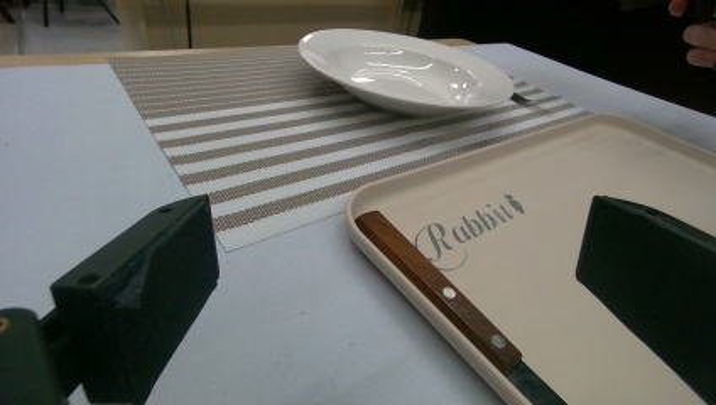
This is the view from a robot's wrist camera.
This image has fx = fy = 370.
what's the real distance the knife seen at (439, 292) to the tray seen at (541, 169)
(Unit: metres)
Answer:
0.187
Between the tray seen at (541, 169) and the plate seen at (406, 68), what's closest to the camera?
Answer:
tray
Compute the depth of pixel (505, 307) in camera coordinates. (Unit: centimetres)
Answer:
17.7
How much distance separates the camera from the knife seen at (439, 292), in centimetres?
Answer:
16.0
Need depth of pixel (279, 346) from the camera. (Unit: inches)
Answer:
5.7
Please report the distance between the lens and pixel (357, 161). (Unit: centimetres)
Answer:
26.6
